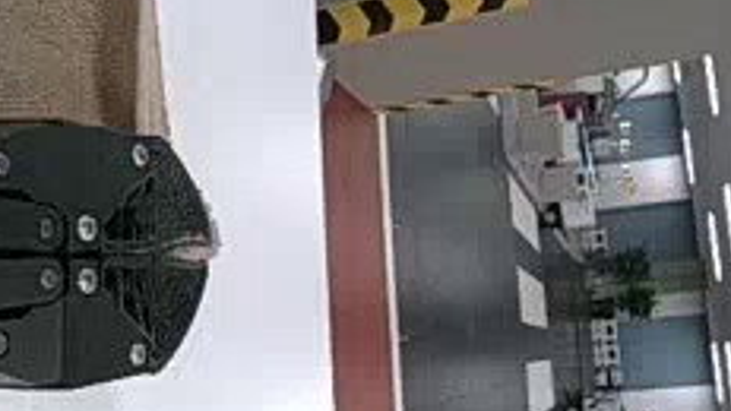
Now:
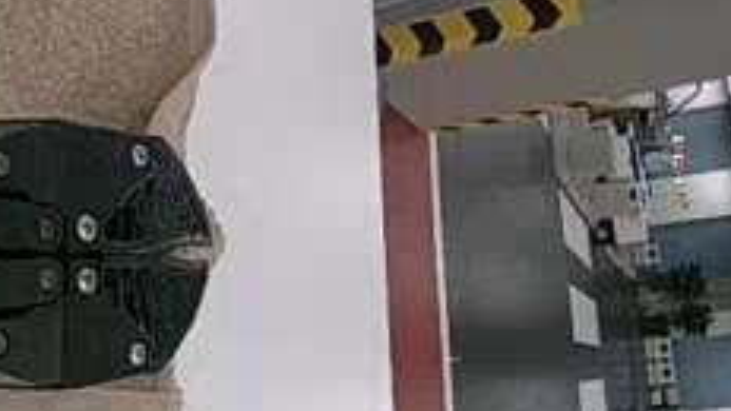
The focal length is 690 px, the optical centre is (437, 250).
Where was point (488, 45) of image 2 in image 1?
[437, 25]
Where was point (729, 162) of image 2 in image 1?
[674, 149]
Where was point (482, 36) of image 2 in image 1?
[431, 16]
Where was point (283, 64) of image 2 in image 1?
[220, 23]
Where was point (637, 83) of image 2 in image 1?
[583, 67]
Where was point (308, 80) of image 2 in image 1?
[246, 40]
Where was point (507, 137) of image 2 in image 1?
[457, 119]
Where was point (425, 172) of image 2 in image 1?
[374, 152]
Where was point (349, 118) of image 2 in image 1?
[288, 81]
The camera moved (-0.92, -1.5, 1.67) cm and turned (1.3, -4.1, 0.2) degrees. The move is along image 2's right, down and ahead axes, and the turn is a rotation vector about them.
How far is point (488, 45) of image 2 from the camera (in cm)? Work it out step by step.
In image 1: (437, 25)
Lens distortion: small
With the camera's turn undone = (437, 25) rotated by (-1.3, 4.1, -0.2) degrees = (486, 42)
Disparity in y = 42 - 45 = -3 px, too small to triangulate
Estimated depth ~ 227.0 cm
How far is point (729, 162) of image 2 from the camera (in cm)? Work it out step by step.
In image 1: (674, 149)
Lens distortion: small
With the camera's turn undone = (674, 149) rotated by (-1.3, 4.1, -0.2) degrees = (730, 161)
Disparity in x = 730 - 729 = 1 px, too small to triangulate
Estimated depth ~ 1130.4 cm
